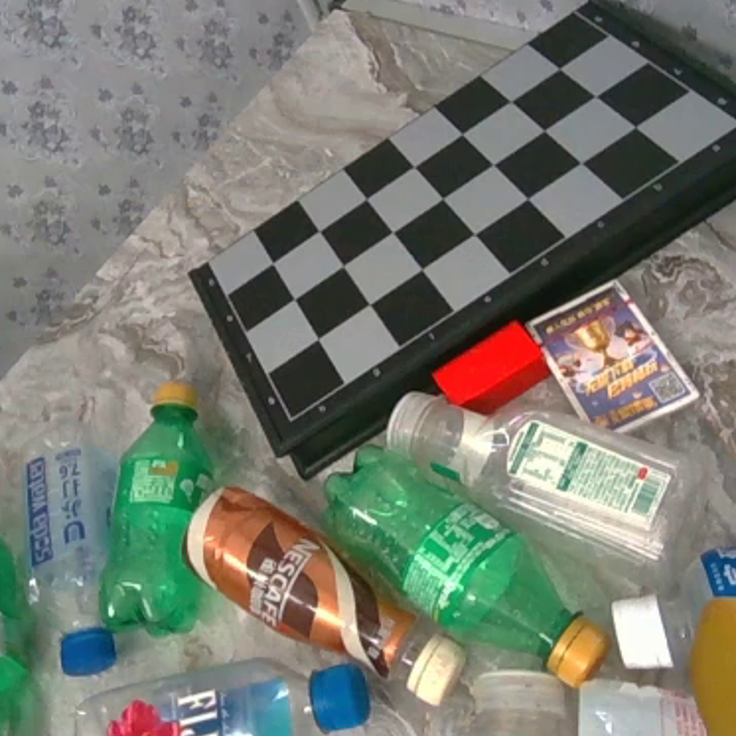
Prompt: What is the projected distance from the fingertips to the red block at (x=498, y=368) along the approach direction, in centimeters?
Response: 33.2 centimeters or so.

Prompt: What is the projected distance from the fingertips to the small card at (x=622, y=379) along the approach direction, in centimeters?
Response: 30.9 centimeters or so.

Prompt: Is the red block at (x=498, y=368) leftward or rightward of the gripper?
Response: Going by the photo, right.

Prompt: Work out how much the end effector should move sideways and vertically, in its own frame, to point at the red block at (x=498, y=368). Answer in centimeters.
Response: It's 11.2 centimeters right and 12.9 centimeters down in the gripper's frame.

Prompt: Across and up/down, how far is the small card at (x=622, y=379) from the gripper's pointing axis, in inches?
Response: Shift 6.9 inches right and 4.9 inches down.

